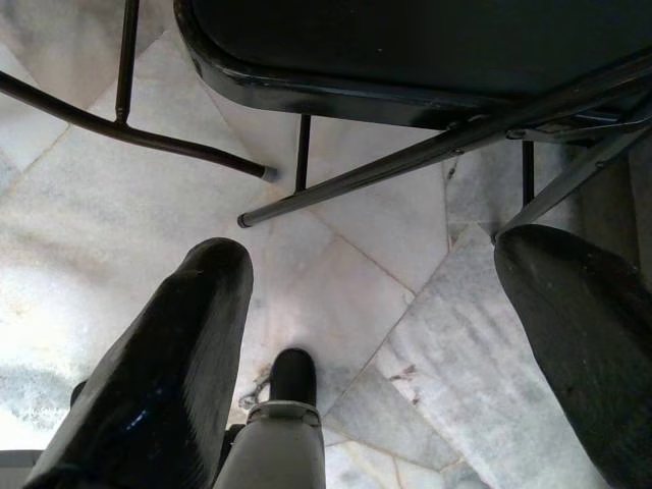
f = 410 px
How far is it from the surface at (123, 282) over to the surface at (496, 468)? (Unit: mm) Return JSON.
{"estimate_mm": 657}
At what distance from the camera does the surface at (451, 380) appear? (Unit: mm) Return JSON.
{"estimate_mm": 657}
What's the range from the camera to the surface at (470, 417)? (Unit: mm) Return JSON.
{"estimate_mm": 652}
I'd like the distance from the camera to the surface at (123, 282). (Unit: mm) Return JSON.
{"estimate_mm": 652}
Tell me if the surface at (561, 178) is nearer to the camera than 170 millimetres. Return JSON.
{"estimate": false}
